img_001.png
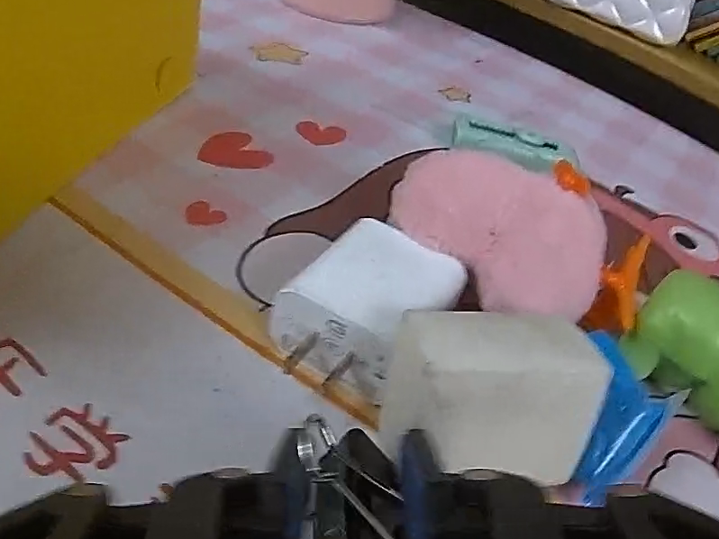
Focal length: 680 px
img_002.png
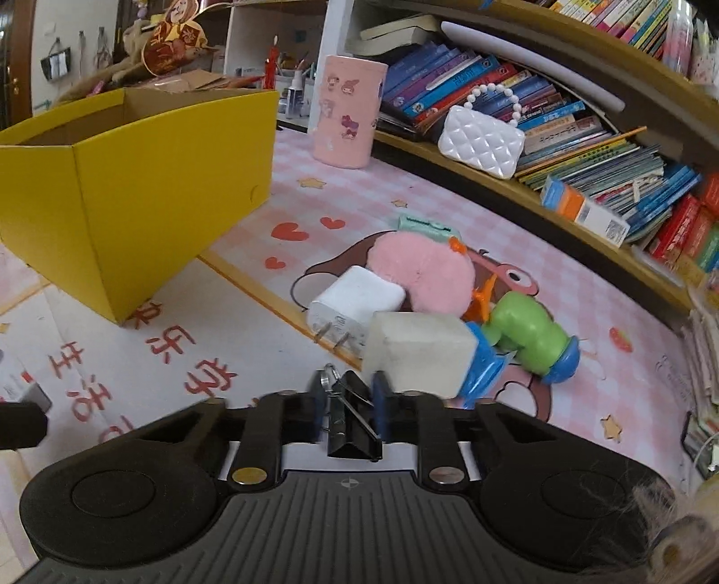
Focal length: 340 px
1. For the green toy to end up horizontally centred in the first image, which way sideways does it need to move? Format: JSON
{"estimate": "left"}
